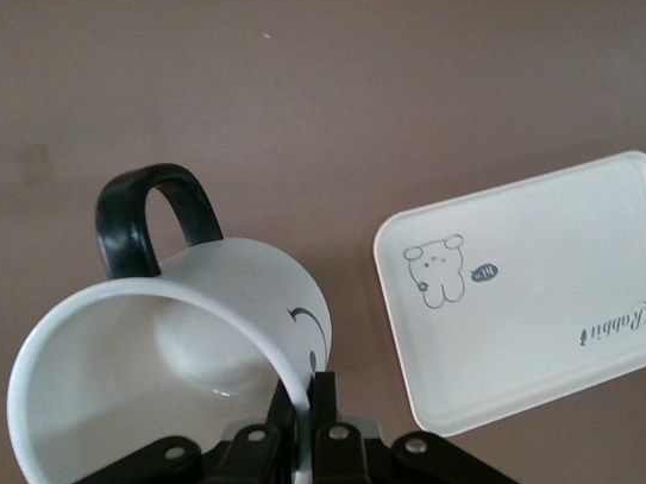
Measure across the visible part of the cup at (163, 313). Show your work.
Real size ≈ 10.0 cm
Edges: (19, 353), (308, 274)
Size in pixels = √((308 - 19)² + (353 - 274)²) = 300 px
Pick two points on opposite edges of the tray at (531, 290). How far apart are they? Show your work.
Real size ≈ 22.1 cm
Edges: (507, 185), (564, 395)
Size in pixels = √((564 - 507)² + (395 - 185)²) = 218 px
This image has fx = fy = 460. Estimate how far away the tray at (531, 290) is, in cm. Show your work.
Depth = focal length · real size / size in pixels = 460 · 22.1 / 218 = 46.6 cm
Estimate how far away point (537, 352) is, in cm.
45.5
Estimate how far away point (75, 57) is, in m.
0.37
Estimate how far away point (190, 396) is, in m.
0.21
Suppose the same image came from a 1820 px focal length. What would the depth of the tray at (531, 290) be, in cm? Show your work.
Depth = focal length · real size / size in pixels = 1820 · 22.1 / 218 = 184.5 cm
